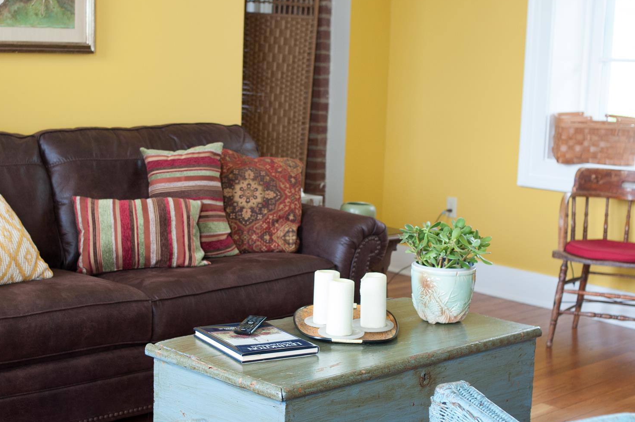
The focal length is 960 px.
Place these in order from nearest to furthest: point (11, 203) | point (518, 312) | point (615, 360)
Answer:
point (11, 203) < point (615, 360) < point (518, 312)

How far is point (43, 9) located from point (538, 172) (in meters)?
2.83

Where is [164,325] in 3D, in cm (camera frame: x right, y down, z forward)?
(-52, 39, 327)

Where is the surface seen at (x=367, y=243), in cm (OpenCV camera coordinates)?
(21, 14, 398)

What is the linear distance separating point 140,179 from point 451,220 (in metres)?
2.45

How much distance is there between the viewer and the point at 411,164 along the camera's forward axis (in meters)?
6.09

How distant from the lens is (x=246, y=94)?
590 centimetres

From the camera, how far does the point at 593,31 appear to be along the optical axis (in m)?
5.38

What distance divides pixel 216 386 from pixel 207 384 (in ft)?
0.10

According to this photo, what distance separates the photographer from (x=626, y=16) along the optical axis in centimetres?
526

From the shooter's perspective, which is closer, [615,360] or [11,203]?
[11,203]

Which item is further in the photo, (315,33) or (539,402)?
(315,33)

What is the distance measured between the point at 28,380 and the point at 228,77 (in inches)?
86.6

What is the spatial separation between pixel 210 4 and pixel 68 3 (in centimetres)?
79

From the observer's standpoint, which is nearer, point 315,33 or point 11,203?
point 11,203

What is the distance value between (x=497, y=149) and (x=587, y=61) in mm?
678

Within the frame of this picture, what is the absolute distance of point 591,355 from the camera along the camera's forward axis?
447 cm

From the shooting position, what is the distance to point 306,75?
19.0 ft

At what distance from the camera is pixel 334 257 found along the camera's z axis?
395cm

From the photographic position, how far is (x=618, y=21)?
530 cm

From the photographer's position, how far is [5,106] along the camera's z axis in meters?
3.95

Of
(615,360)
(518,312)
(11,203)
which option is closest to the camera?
(11,203)

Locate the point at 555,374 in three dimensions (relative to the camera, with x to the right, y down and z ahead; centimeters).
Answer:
(101, 70, 415)
